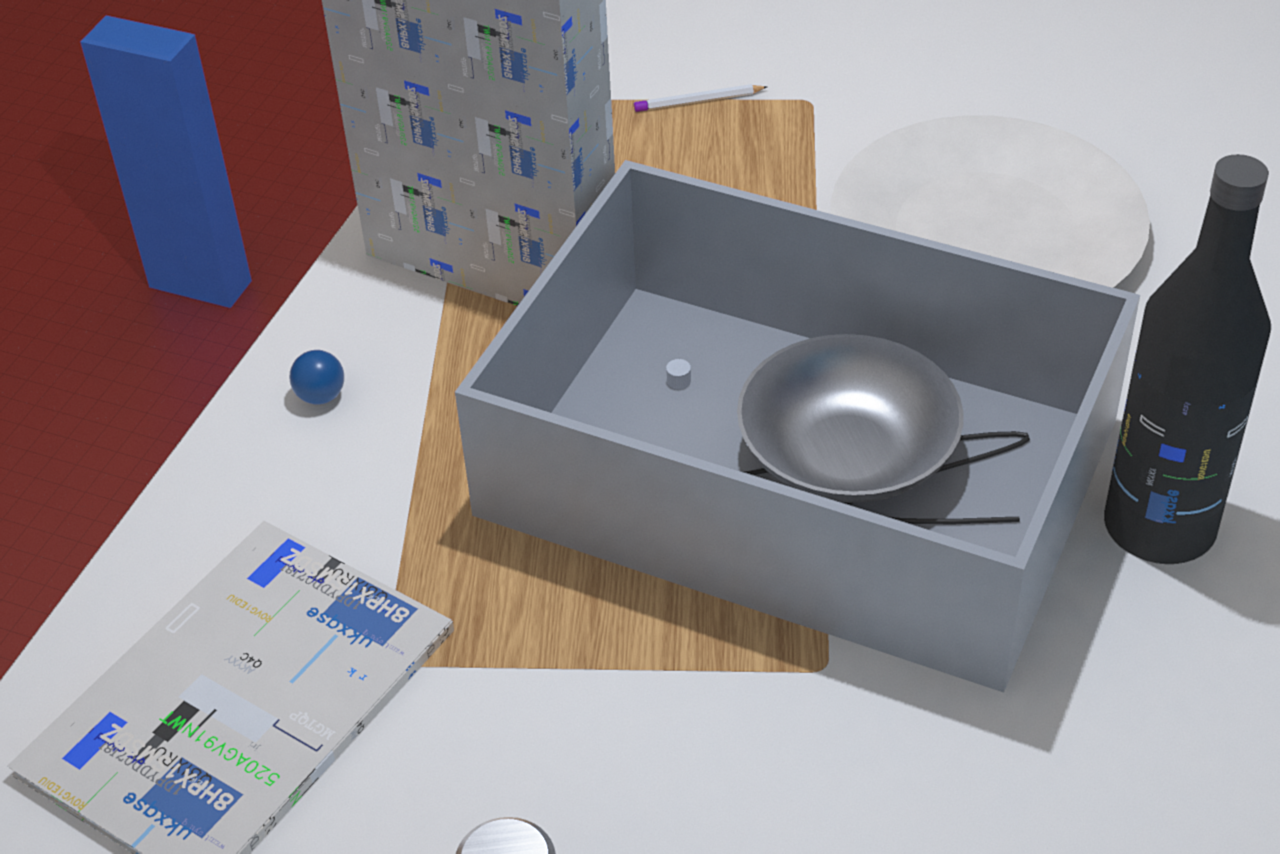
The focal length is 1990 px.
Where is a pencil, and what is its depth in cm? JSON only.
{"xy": [697, 97], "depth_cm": 168.7}
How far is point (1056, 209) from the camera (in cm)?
157.4
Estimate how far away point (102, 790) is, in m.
1.212
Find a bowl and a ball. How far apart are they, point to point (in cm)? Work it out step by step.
Bowl: at (850, 417), depth ≈ 141.1 cm
Ball: at (316, 376), depth ≈ 142.6 cm
Offset in the image plane ≈ 38.2 cm
Depth offset = 142.6 - 141.1 = 1.5 cm
Straight-line distance = sqrt(offset in the image plane^2 + depth offset^2) = sqrt(38.2^2 + 1.5^2) = 38.2 cm
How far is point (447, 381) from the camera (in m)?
1.466
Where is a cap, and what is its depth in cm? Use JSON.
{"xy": [678, 374], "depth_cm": 143.9}
